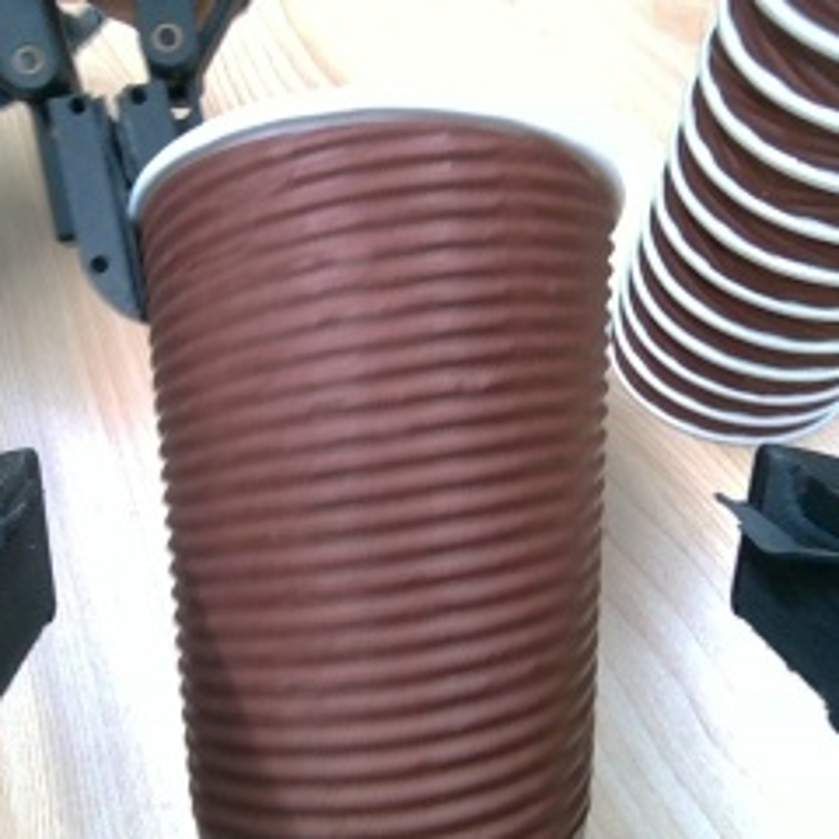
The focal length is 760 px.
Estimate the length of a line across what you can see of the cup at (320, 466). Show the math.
True span: about 6.6 cm
Edge pixels: (166, 466), (599, 466)
Apparent span = 599 - 166 = 433 px
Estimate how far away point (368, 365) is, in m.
0.098
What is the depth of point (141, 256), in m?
0.130
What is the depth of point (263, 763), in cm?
10.6
